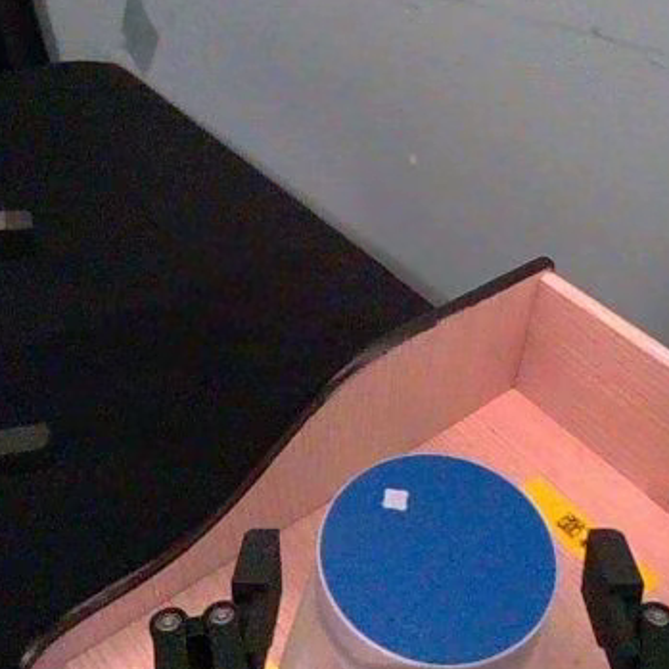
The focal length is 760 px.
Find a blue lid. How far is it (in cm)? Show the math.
Pixel: (436, 558)
Edge pixels: (330, 506), (543, 612)
Apparent size = sqrt((543 - 330)^2 + (612 - 506)^2) = 238 px
Real size: about 4.6 cm
Depth = focal length * real size / apparent size = 760 * 4.6 / 238 = 14.7 cm
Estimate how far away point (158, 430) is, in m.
0.369
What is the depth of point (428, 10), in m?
0.371
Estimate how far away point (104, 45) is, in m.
0.703
